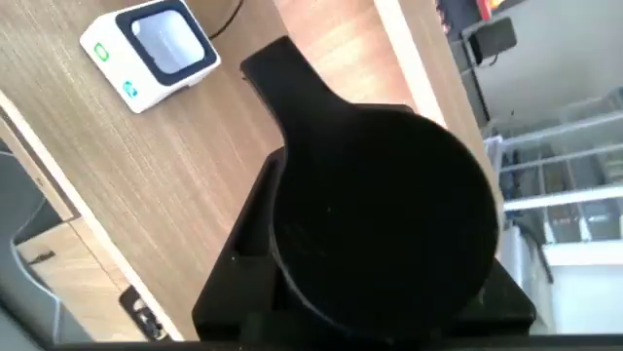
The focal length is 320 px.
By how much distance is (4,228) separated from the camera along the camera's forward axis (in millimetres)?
788

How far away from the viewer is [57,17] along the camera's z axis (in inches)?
13.25

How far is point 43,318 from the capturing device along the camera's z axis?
0.824 m

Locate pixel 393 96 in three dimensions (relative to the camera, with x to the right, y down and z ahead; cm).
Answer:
(14.1, -13.1, 53.6)

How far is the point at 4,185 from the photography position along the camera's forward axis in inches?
31.71

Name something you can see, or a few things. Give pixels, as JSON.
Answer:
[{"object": "scanner", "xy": [156, 49]}]

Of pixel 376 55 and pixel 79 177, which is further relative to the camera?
pixel 376 55

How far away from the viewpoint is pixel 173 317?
362 mm

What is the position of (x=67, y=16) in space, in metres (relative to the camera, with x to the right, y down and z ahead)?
(-0.266, -0.172, 0.344)

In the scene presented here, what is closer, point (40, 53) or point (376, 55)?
point (40, 53)

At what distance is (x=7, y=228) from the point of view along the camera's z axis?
0.792m

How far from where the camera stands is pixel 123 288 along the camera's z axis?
0.407m

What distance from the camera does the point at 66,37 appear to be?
339 millimetres

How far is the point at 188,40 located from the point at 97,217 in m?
0.226

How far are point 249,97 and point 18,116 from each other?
0.976ft

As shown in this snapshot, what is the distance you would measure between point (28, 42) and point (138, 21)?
0.104 metres

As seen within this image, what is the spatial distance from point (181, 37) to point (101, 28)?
84 millimetres
